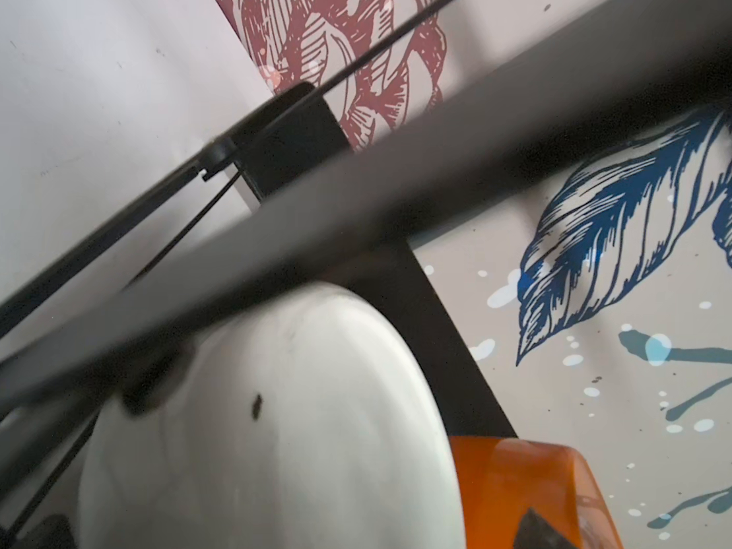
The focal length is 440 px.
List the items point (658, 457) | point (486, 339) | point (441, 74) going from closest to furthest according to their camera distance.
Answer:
point (441, 74)
point (486, 339)
point (658, 457)

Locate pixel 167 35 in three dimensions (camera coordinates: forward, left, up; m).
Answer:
(0.219, 0.103, 0.116)

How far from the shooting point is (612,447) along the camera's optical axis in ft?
1.52

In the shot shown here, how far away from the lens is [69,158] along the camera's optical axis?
0.15 meters

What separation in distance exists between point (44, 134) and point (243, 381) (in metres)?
0.12

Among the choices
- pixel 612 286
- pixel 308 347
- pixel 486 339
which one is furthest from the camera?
pixel 486 339

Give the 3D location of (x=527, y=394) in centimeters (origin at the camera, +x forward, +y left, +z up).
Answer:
(44.8, -14.6, -10.6)

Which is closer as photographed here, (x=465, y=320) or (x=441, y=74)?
(x=441, y=74)

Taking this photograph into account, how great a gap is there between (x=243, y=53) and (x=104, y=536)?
0.27 meters

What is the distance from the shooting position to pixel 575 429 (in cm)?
46.1

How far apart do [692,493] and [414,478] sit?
1.552 feet

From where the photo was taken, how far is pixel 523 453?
0.635 ft

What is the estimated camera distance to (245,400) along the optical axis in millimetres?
85

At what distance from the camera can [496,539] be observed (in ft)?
0.53

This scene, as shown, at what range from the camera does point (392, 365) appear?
13.5 cm

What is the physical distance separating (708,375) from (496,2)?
0.32m

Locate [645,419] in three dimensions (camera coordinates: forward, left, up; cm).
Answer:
(44.2, -24.2, -12.2)

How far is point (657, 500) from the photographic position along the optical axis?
486mm

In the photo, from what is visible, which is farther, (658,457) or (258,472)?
(658,457)

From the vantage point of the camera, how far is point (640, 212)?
35.3cm

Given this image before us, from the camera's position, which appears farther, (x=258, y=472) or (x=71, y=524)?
(x=71, y=524)

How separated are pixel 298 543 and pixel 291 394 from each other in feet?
0.09

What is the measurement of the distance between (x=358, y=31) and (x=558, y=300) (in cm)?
25.3
